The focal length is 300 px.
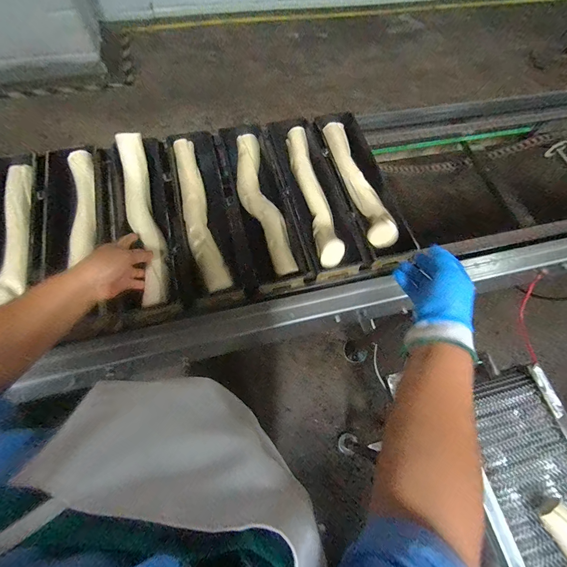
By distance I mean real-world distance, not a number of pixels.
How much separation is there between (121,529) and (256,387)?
1.238 m

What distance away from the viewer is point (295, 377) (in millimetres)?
1358

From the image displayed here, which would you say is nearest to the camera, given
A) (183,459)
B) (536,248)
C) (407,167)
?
(183,459)

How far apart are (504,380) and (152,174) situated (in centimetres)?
83.1

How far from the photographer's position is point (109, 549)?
16.0 cm

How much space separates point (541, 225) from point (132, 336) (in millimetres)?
903

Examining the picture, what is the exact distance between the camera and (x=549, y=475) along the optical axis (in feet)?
1.702

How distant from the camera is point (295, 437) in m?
1.250

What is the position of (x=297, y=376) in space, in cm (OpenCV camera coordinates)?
(6.6, 42.7, 135.8)

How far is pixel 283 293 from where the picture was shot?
546 millimetres

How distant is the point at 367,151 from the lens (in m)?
0.745

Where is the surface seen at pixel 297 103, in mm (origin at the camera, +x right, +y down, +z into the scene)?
(123, -1557, 2555)

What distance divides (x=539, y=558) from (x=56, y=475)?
2.271 ft

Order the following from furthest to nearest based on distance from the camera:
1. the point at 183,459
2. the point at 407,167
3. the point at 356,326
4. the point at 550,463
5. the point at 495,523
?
the point at 356,326, the point at 407,167, the point at 550,463, the point at 495,523, the point at 183,459

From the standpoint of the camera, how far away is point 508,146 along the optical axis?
92.3cm

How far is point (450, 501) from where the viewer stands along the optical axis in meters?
0.264

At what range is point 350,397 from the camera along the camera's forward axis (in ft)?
4.223

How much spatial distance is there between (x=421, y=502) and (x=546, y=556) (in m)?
0.418

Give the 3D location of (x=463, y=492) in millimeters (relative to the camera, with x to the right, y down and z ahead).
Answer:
(161, 186, 264)

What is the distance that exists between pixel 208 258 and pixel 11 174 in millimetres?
455

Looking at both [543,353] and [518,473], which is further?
[543,353]

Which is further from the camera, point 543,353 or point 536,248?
point 543,353

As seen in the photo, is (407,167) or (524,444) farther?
(407,167)
